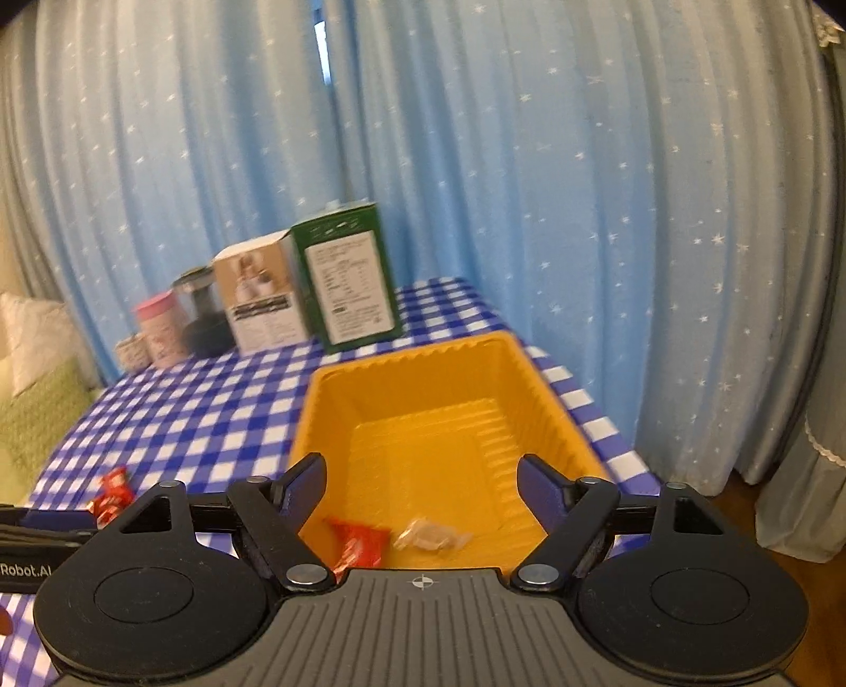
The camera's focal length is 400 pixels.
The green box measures 13 centimeters across.
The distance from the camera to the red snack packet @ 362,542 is 25 centimeters.
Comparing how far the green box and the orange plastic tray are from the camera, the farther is the green box.
